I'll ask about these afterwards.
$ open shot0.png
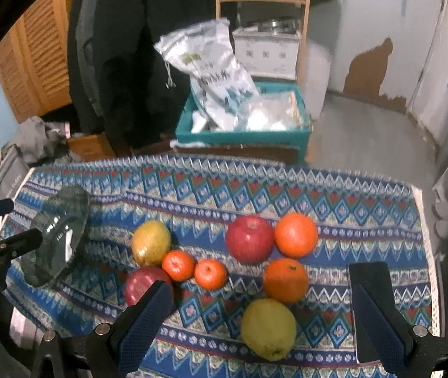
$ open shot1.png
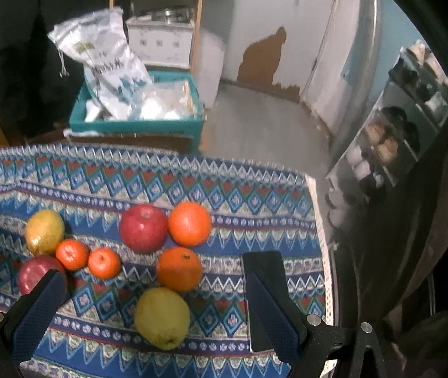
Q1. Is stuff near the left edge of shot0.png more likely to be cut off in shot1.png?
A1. yes

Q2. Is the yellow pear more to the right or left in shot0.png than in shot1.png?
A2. right

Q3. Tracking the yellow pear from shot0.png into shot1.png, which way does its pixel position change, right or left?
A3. left

